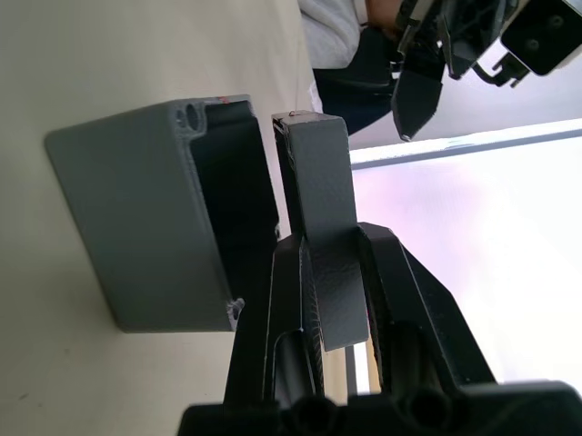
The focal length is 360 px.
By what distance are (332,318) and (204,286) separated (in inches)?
1.53

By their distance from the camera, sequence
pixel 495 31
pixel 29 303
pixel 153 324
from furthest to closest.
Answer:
1. pixel 495 31
2. pixel 153 324
3. pixel 29 303

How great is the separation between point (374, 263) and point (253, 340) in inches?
1.14

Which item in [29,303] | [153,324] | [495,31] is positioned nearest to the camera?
[29,303]

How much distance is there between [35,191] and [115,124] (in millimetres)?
27

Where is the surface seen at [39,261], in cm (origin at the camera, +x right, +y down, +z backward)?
(-6.6, 1.1, -9.2)

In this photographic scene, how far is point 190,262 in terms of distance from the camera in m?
0.104

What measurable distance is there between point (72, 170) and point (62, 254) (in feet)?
0.079

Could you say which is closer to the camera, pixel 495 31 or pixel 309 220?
pixel 309 220

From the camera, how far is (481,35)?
0.165 meters

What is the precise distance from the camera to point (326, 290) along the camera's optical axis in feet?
0.335

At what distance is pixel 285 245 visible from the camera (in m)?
0.095

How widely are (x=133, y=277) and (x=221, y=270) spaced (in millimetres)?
30

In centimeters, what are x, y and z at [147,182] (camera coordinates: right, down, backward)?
(-4.0, -1.0, -9.9)

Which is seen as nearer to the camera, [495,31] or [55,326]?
[55,326]

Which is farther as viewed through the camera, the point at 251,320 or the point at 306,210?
the point at 306,210

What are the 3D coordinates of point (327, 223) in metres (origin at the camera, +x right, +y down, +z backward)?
(0.010, 0.001, -0.098)

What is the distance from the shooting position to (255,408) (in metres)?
0.053

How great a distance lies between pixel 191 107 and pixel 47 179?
0.044 m

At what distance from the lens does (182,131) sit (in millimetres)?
95

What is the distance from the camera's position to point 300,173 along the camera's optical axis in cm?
9.4

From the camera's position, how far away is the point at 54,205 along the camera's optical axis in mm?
97

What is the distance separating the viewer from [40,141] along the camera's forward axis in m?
0.094
